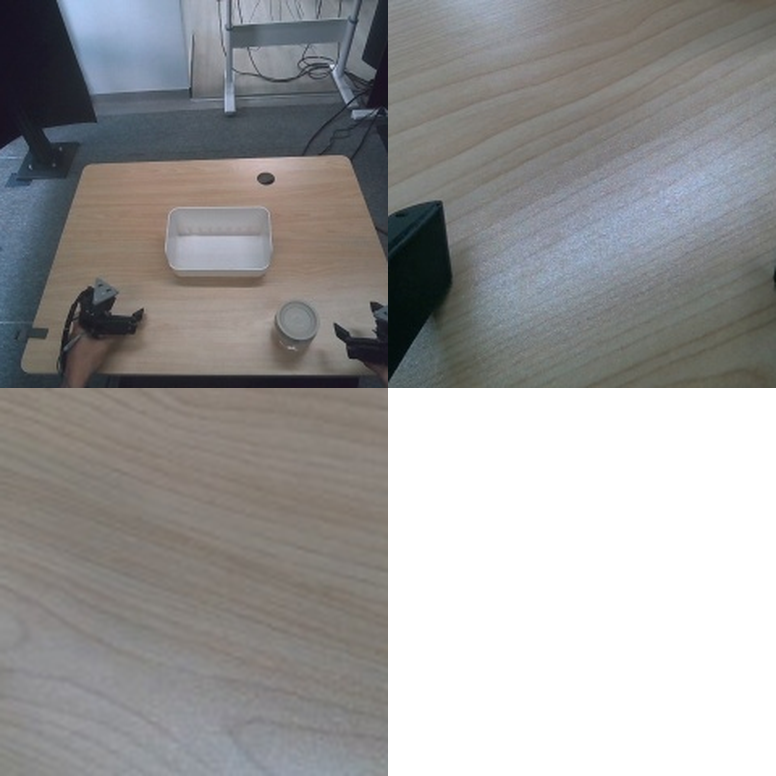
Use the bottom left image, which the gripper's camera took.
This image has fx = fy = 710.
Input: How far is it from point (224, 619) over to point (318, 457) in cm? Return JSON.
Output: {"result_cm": 6.3}
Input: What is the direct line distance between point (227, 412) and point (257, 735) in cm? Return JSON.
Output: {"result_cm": 10.6}
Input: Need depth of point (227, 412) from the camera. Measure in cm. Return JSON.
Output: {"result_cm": 21.8}
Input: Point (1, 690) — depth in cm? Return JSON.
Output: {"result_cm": 16.2}
